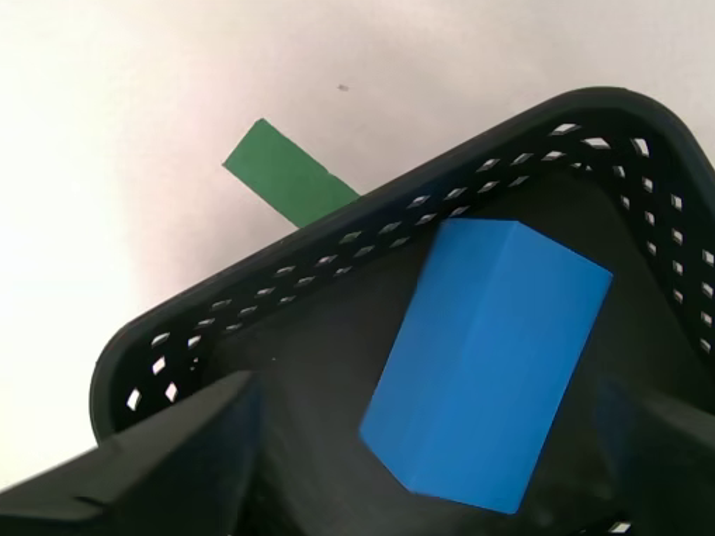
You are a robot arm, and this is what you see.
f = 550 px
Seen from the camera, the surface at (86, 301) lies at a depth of 23 cm.
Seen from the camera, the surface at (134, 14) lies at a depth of 25 cm.
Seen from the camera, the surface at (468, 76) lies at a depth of 23 cm.
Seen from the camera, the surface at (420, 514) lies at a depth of 31 cm.
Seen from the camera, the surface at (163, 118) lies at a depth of 25 cm.
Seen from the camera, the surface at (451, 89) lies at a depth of 23 cm.
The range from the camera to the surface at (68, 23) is 25 cm.
